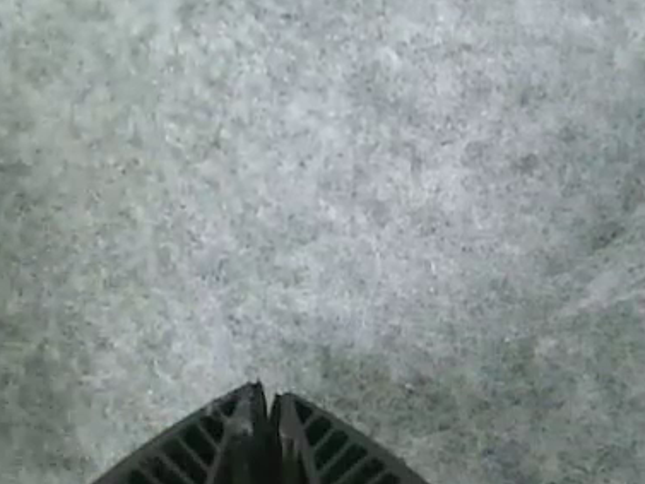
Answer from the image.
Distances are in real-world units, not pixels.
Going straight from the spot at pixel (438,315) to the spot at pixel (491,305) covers 1 cm.
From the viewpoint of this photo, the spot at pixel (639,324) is 16 cm away.
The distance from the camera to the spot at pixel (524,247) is 16 cm.
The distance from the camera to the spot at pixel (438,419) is 15 cm.
